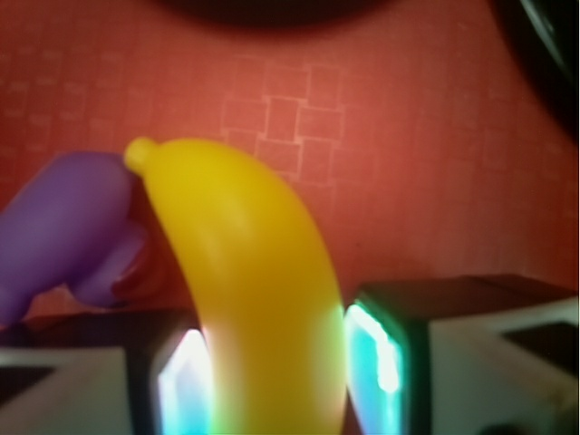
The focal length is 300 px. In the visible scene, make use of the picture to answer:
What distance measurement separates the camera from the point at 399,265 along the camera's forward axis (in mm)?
64

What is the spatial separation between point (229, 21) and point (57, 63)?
4.1 centimetres

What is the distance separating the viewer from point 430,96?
64 mm

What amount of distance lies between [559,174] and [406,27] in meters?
0.050

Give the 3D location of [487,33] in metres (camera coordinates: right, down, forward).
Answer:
(0.050, -0.044, 0.064)

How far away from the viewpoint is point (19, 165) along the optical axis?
0.064 m

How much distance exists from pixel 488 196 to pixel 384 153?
26 millimetres

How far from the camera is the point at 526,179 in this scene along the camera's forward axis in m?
0.064

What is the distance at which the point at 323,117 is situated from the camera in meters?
0.064

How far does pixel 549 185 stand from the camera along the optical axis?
6.4cm

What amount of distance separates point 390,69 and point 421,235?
1.47 inches

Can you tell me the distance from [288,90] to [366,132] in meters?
0.019

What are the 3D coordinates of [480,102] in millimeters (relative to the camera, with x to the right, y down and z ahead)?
(46, -27, 64)

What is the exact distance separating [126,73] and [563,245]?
0.109 meters

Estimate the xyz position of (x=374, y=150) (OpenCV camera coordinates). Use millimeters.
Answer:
(22, -15, 64)

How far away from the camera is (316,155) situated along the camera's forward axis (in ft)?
0.211

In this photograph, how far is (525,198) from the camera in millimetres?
64

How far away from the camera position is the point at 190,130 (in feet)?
0.211
